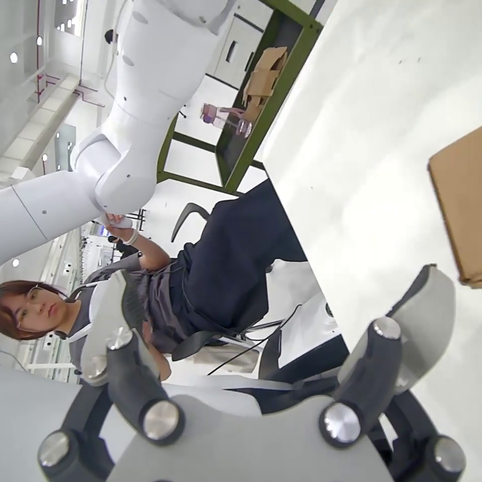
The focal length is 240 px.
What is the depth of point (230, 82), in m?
1.626
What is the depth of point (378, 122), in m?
0.272
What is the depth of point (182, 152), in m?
3.842
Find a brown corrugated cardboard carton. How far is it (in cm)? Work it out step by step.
Location: (259, 87)
Edges: (245, 118), (278, 47)
Size in the image = sqrt((278 - 245)**2 + (118 - 47)**2) = 78 px
Actual size ~ 26.0 cm
Depth = focal length * actual size / size in the image = 240 * 26.0 / 78 = 80.0 cm
